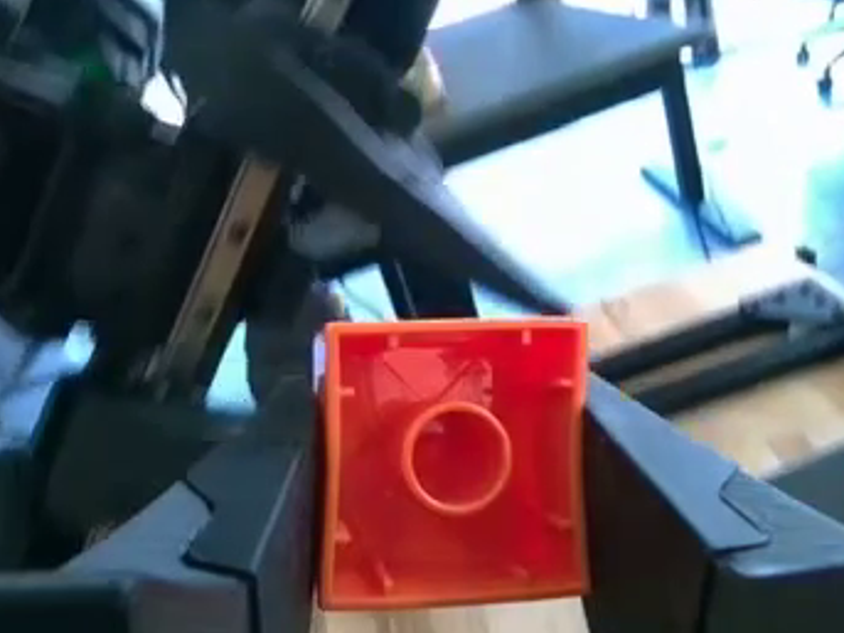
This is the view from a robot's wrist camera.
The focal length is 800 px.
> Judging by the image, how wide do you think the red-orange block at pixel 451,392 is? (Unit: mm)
Around 27 mm, I'd say.
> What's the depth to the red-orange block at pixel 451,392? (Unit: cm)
It's roughly 9.3 cm from the lens.
